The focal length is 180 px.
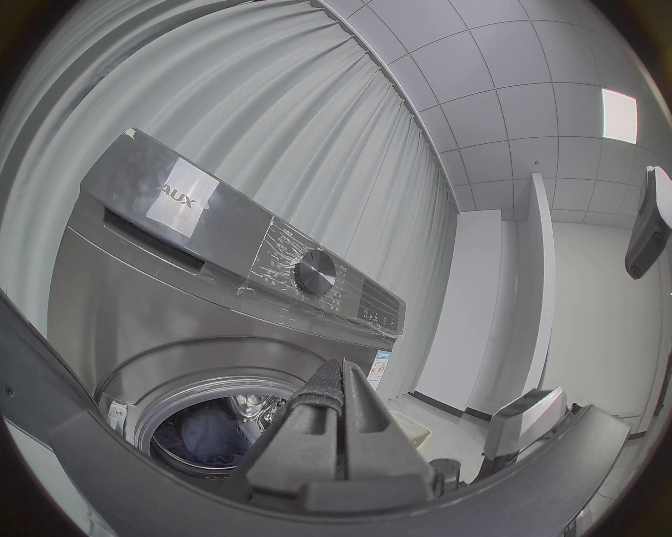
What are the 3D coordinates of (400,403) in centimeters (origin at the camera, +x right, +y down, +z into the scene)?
(74.2, 156.0, 170.0)

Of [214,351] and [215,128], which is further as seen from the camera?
[215,128]

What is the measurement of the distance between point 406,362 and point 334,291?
186.8cm

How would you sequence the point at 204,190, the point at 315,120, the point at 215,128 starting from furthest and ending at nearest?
1. the point at 315,120
2. the point at 215,128
3. the point at 204,190

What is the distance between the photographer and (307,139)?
812mm

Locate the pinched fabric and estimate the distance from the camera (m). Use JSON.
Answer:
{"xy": [323, 388], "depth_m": 0.059}

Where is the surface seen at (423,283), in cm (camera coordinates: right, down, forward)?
(89.3, 16.5, 174.3)

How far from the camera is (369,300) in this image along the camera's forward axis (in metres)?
0.328

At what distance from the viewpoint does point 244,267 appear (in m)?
0.183

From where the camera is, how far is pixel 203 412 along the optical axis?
35.0 centimetres

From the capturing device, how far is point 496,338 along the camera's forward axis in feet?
5.587

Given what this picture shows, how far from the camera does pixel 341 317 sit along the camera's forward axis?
0.276m

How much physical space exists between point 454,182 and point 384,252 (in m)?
2.048

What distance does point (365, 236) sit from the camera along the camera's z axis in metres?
1.117

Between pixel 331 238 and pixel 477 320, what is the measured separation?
7.265 feet

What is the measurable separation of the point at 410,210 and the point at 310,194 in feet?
3.393

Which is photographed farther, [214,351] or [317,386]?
[214,351]

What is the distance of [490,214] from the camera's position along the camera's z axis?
2.283m
